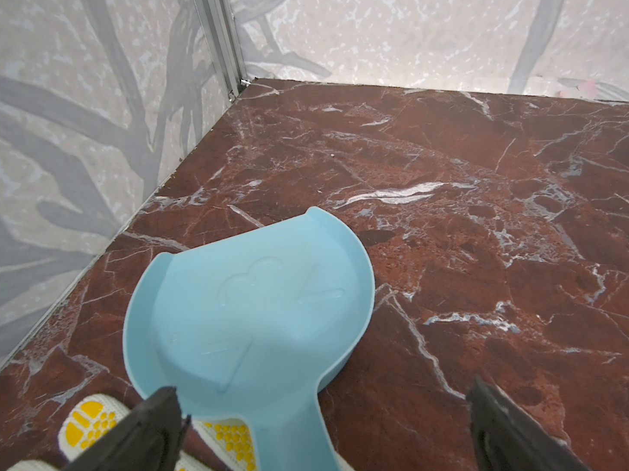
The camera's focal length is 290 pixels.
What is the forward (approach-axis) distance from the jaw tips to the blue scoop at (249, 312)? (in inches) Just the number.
3.2

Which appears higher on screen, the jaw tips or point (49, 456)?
The jaw tips.

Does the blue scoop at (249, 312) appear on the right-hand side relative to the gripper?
No.

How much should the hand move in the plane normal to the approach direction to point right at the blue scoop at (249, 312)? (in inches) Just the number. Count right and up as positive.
[-1.9, -1.4]

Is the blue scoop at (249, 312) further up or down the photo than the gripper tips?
Up.

